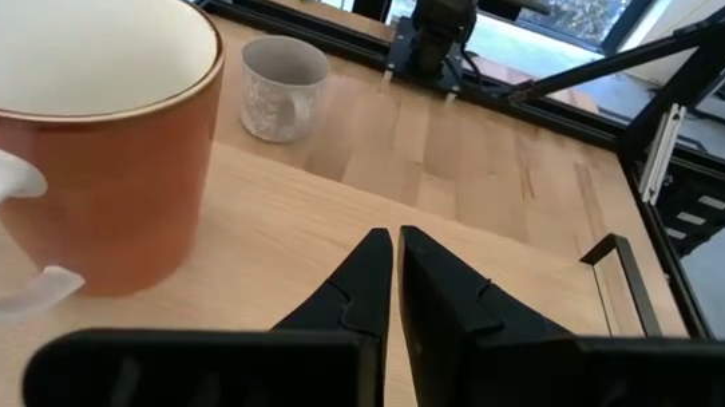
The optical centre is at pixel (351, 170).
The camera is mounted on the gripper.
Measured from the gripper fingertips, where does the cup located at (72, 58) sit? Use cm and the camera axes x right, y down, z forward, and give x, y, z. (-12.7, -6.6, 7.1)
